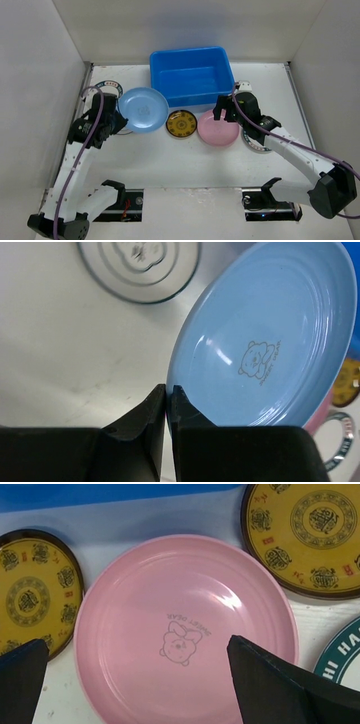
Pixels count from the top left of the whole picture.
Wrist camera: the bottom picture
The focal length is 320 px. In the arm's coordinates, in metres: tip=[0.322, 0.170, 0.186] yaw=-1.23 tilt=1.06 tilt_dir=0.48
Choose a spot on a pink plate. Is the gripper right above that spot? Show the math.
Pink plate: pixel (186, 689)
Spot straight below the gripper: (184, 651)
Error right in the image ≈ 0.001 m
Error up in the image ≈ -0.035 m
Image right, in the arm's axes = (cos(yaw), sin(yaw)) = (cos(-1.23), sin(-1.23)) = (0.334, -0.942)
Image up, in the arm's axes = (-sin(yaw), cos(yaw)) = (0.942, 0.334)
Move = error right × image right + error up × image up = 0.001 × (0.334, -0.942) + (-0.035) × (0.942, 0.334) = (-0.033, -0.013) m
Goal = tip + move = (0.322, 0.170) + (-0.033, -0.013) = (0.289, 0.157) m
Distance to move = √((-0.033)² + (-0.013)²) = 0.035 m
Lined up (within 0.02 m)? 0.035 ≥ 0.02, so no
